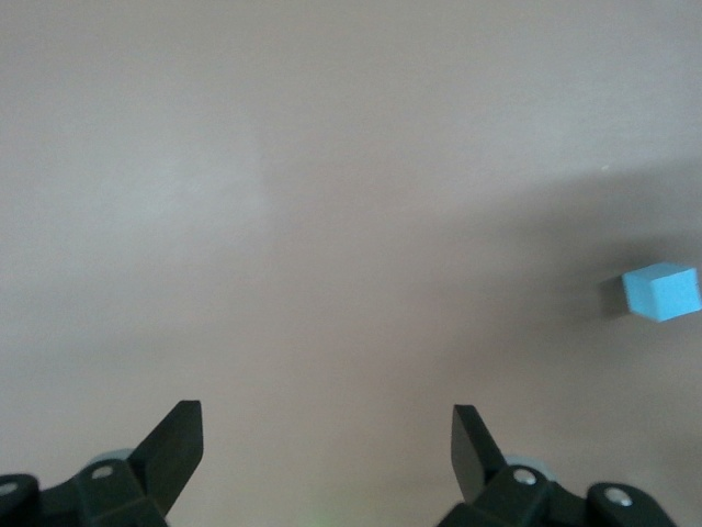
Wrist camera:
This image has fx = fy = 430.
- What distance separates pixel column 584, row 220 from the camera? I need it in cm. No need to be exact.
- 60 cm
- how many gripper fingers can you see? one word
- Two
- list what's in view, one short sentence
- A light blue block on a plain pale surface, and two black gripper fingers.
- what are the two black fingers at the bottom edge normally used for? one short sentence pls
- They're used to grip and hold objects.
